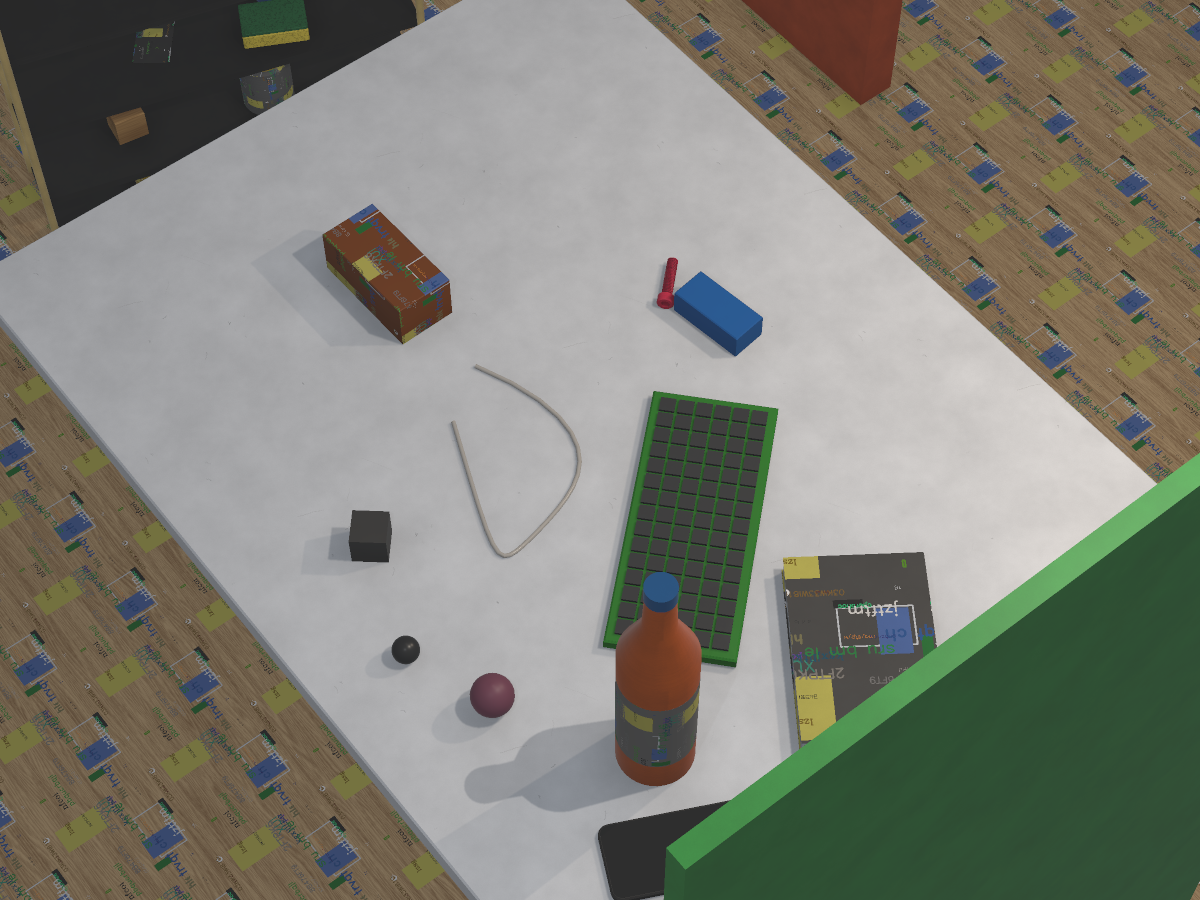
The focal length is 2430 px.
[INFO] depth of the book @ (852, 629): 2.34 meters
[INFO] direct distance the block @ (718, 313)–the box @ (387, 273): 0.35 meters
[INFO] the spot at (670, 835) camera depth: 2.23 meters
[INFO] the block @ (718, 313) z distance from camera: 2.54 meters
[INFO] depth reading for the box @ (387, 273): 2.54 meters
[INFO] Euclidean distance the spot at (1154, 723) to the spot at (684, 539): 0.50 meters
